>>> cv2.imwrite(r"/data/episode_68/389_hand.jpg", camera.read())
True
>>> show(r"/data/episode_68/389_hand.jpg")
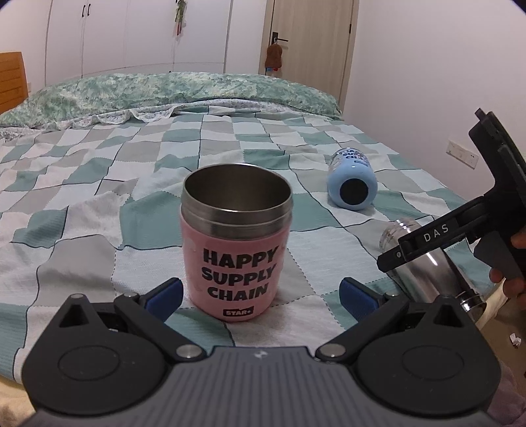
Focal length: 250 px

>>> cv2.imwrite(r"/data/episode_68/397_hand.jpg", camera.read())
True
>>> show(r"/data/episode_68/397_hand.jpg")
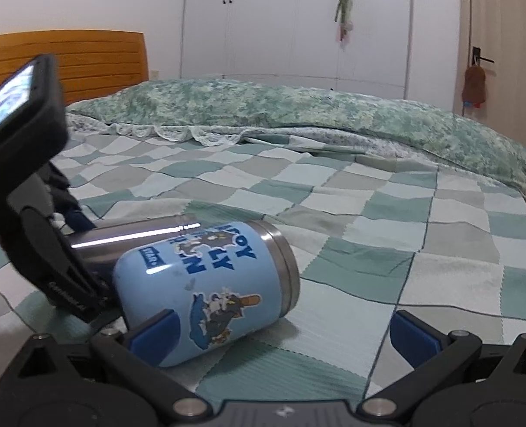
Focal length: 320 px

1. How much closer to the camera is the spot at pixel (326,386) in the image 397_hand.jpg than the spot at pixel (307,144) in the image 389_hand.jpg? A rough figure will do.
0.49 metres
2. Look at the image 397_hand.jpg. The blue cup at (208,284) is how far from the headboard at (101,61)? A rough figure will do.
2.03 metres
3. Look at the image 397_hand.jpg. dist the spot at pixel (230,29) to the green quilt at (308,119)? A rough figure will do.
1.71 metres
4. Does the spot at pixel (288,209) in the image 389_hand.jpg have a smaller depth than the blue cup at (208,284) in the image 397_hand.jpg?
yes
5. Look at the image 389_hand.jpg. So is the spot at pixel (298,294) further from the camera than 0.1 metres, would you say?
yes
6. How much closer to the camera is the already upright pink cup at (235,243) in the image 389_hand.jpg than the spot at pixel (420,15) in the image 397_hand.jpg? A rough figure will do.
1.34 metres
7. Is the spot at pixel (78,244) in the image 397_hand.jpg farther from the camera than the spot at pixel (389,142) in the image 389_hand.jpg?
no
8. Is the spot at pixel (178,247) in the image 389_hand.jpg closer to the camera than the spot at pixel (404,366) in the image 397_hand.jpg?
no
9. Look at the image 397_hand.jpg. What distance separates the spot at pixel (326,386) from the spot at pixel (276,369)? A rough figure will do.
0.03 metres
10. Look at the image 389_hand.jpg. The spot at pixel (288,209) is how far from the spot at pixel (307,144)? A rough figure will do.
0.55 metres
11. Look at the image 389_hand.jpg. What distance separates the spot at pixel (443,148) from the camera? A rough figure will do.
1.30 metres
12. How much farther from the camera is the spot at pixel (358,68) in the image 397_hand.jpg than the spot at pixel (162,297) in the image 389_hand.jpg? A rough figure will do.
1.68 metres
